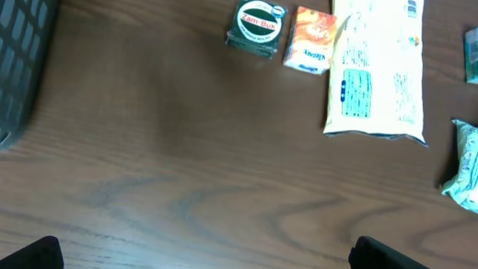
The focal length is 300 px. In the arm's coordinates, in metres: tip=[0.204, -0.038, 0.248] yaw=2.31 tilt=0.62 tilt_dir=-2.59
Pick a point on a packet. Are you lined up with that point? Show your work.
Packet: at (377, 66)
Going straight down, the gripper lands at: (172, 211)
Error right in the picture: about 0.242 m
Error up in the picture: about 0.178 m
Picture right, in the arm's axes = (cos(yaw), sin(yaw)) = (cos(2.31), sin(2.31)) = (-0.674, 0.739)
Picture up, in the arm's axes = (-sin(yaw), cos(yaw)) = (-0.739, -0.674)
Move = error right * picture right + error up * picture up = 0.242 * (-0.674, 0.739) + 0.178 * (-0.739, -0.674) = (-0.295, 0.059) m
Target = tip + move = (0.204, -0.038) + (-0.295, 0.059) = (-0.091, 0.021) m
Distance to move = sqrt((-0.295)^2 + 0.059^2) = 0.301 m
Lined up (within 0.02 m)? 0.301 >= 0.02, so no
